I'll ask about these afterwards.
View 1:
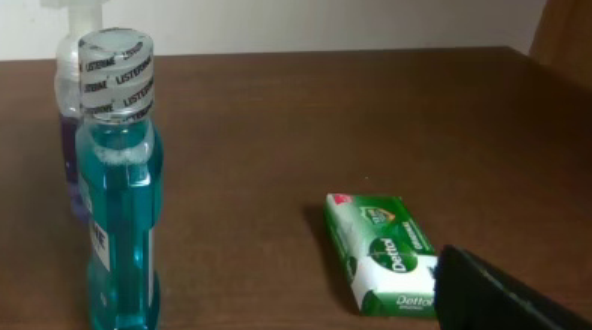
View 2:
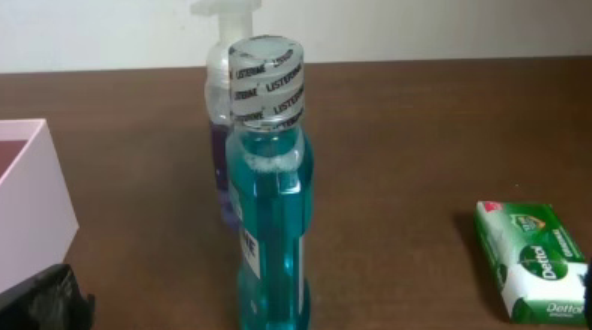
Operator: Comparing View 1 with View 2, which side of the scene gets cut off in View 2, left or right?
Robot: right
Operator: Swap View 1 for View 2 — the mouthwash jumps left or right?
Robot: right
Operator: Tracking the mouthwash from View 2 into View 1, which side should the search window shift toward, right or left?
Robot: left
